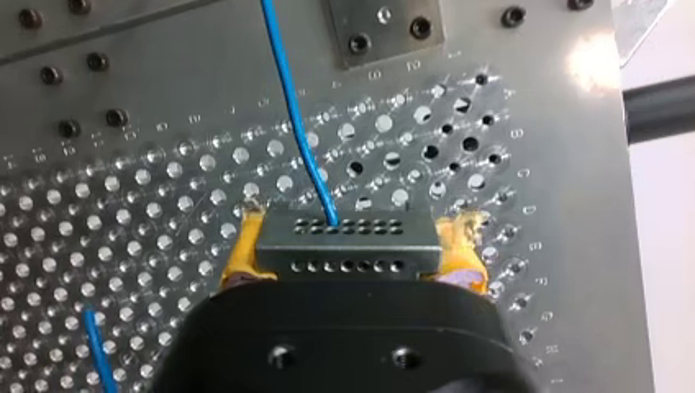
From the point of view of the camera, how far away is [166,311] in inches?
11.84

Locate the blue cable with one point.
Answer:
[292, 107]

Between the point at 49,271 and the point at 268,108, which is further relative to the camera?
the point at 49,271

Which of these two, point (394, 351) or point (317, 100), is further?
point (317, 100)

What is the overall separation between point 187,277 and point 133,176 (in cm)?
6.7

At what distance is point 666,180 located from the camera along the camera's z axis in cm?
27.1

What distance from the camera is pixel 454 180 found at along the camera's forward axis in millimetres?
255

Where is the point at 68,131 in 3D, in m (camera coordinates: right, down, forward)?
(-0.157, -0.040, 0.279)

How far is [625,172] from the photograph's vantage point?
0.242m

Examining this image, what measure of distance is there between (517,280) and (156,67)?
0.224m

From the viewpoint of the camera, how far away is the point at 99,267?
30.1 centimetres

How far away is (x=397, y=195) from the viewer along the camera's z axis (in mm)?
262

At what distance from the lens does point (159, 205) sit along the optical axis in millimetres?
284

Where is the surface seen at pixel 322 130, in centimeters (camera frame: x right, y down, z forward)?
(-1.3, -3.8, 25.9)

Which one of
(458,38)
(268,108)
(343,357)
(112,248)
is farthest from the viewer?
(112,248)

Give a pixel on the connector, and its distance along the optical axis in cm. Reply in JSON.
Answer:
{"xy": [345, 244], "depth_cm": 11.4}

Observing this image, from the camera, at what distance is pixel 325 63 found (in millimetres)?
251

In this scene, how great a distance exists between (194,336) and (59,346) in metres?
0.299

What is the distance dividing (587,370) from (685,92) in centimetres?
15.7
